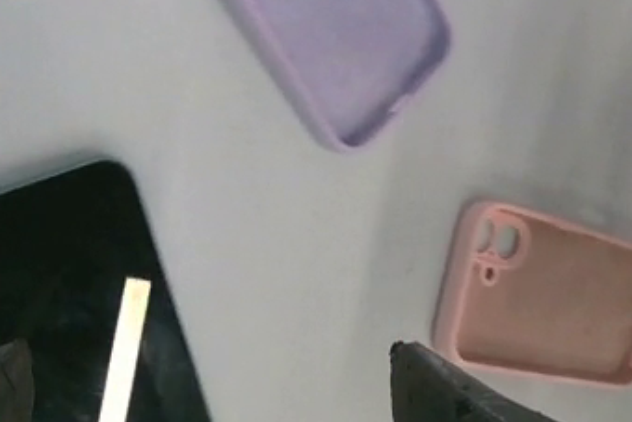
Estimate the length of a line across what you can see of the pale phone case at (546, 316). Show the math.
Real size ≈ 7.6 cm
Edge pixels: (533, 375), (568, 221)
Apparent size = sqrt((568 - 533)^2 + (375 - 221)^2) = 158 px
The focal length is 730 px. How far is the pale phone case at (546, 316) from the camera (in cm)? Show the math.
Distance = focal length * real size / apparent size = 730 * 7.6 / 158 = 35.1 cm
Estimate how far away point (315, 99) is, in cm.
27.4
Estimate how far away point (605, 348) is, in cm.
38.2
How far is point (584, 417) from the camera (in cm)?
38.5
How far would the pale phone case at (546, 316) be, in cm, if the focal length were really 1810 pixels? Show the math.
Distance = focal length * real size / apparent size = 1810 * 7.6 / 158 = 87.1 cm
